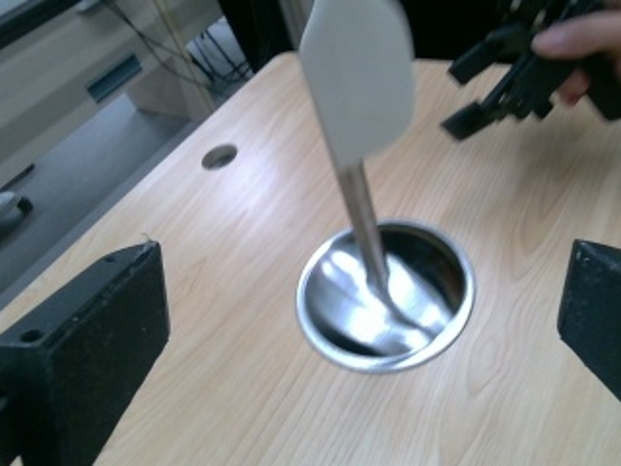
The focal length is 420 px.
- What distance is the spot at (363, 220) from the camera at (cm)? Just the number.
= 28.5
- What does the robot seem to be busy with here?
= It seems to be handling a utensil that stands in a shiny metal container.
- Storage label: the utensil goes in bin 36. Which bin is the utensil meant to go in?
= The utensil is meant to go in bin 36.
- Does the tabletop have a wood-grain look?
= Yes, the tabletop has a light wood-grain look.
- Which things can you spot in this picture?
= Metal container, white-ended utensil, table, black gripper fingers, a hand, cables
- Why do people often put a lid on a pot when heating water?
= A lid keeps heat in, so the water boils faster.
